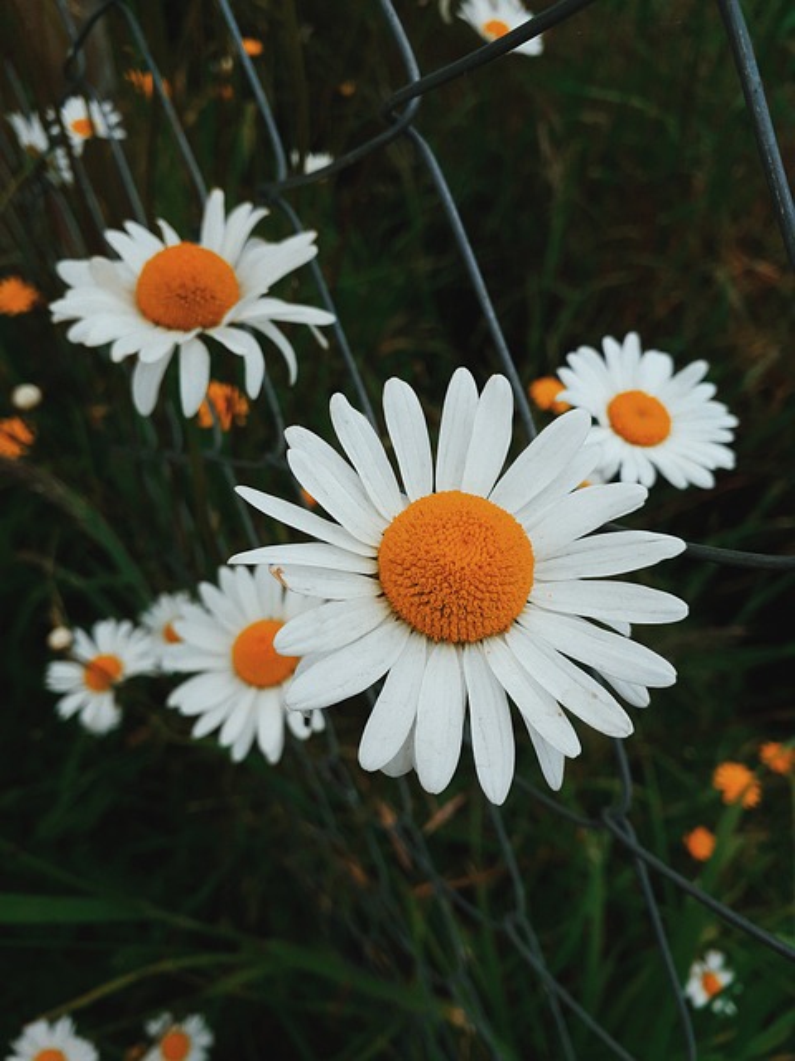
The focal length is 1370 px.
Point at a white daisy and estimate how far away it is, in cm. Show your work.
Location: (466, 584)
Endpoints: (290, 428), (628, 733)
Size in pixels = sqrt((628 - 290)^2 + (733 - 428)^2) = 455 px
Physical size: about 5.7 cm
Depth = focal length * physical size / size in pixels = 1370 * 5.7 / 455 = 17.2 cm
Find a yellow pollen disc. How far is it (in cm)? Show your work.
Location: (456, 567)
Endpoints: (385, 532), (525, 600)
Size in pixels = sqrt((525 - 385)^2 + (600 - 532)^2) = 156 px
Physical size: about 2.0 cm
Depth = focal length * physical size / size in pixels = 1370 * 2.0 / 156 = 17.6 cm
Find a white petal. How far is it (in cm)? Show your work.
Location: (439, 718)
Endpoints: (433, 791), (444, 642)
Size in pixels = sqrt((444 - 433)^2 + (791 - 642)^2) = 149 px
Physical size: about 1.8 cm
Depth = focal length * physical size / size in pixels = 1370 * 1.8 / 149 = 16.6 cm
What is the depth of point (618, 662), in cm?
16.1
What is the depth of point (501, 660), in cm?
17.0
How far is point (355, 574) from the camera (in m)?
0.171
